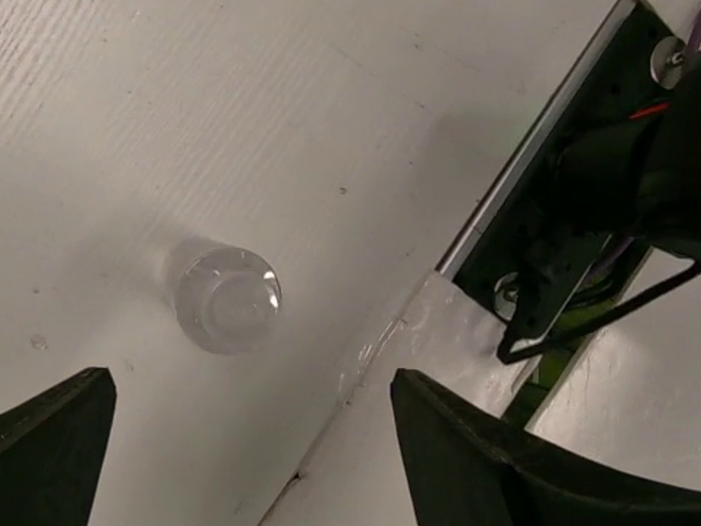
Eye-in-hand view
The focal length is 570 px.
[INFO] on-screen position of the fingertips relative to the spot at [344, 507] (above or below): above
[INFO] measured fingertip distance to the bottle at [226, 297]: 5 cm
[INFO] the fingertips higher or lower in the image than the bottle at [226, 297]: lower
